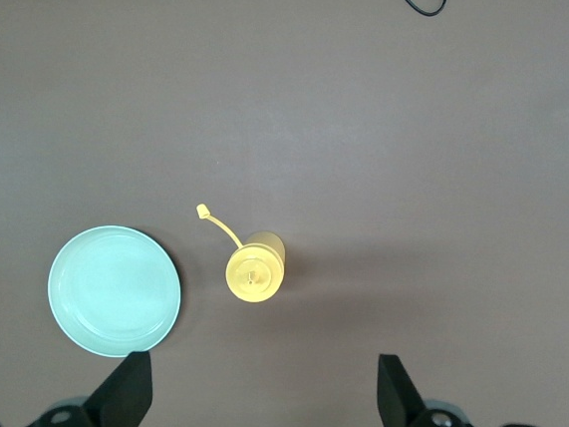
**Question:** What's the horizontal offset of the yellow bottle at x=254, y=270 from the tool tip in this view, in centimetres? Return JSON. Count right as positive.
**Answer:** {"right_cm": -2.8}

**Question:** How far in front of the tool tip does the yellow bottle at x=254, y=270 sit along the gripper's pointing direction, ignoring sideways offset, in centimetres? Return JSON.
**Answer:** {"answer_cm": 24.6}

